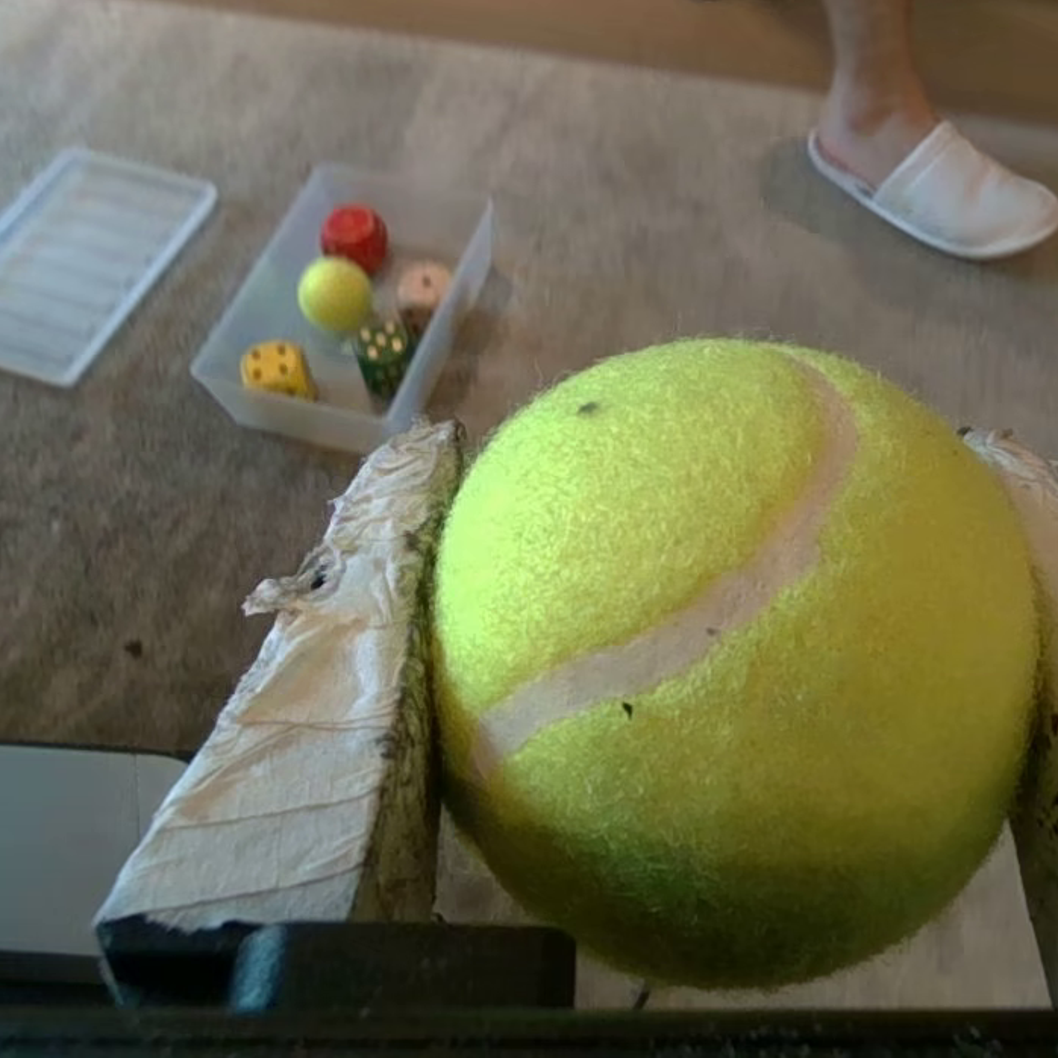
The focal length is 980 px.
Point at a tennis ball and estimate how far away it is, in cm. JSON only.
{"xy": [331, 290], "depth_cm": 87.8}
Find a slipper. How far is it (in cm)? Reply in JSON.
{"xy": [978, 211], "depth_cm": 95.4}
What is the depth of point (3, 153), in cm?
104.2
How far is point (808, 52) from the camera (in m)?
1.16
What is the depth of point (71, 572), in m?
0.80
